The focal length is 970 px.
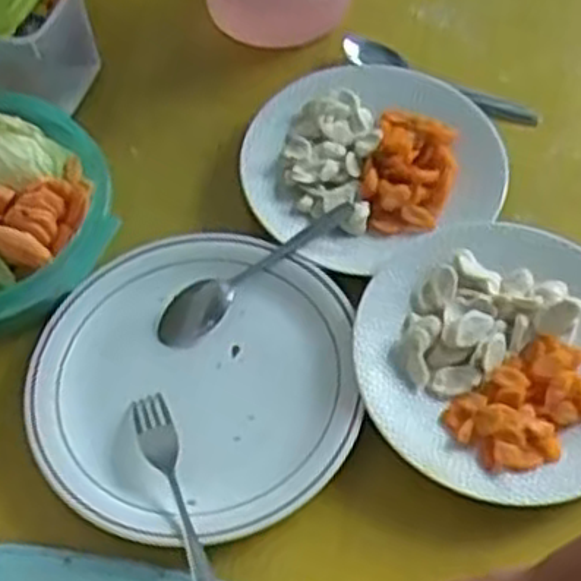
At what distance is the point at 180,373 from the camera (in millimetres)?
664

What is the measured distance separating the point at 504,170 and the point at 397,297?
16.9 centimetres

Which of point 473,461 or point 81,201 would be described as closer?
point 473,461

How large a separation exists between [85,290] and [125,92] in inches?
8.15

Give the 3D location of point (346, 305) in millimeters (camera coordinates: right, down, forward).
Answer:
(39, 10, 676)

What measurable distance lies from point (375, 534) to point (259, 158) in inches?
11.80

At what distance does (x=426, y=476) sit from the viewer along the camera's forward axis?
0.609 metres

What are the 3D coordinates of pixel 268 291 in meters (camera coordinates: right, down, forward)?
(-0.015, 0.001, 0.689)

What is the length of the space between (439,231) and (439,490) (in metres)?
0.185

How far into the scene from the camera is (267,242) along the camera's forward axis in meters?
0.705

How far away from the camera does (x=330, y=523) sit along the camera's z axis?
23.97 inches

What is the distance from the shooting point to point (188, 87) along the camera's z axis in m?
0.835

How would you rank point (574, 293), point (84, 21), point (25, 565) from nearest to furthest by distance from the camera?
point (25, 565), point (574, 293), point (84, 21)

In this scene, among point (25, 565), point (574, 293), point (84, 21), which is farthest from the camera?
point (84, 21)

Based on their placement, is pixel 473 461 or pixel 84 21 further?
pixel 84 21

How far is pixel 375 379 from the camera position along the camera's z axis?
25.12 inches

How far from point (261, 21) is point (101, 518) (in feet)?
1.401

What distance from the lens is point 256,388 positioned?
0.654 metres

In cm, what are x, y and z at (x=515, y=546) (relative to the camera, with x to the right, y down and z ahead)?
(13.8, 15.6, 59.8)

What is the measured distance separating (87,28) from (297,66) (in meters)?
0.181

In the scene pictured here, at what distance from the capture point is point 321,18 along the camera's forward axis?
79.1cm

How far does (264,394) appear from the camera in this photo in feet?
2.133

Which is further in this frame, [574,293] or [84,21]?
[84,21]
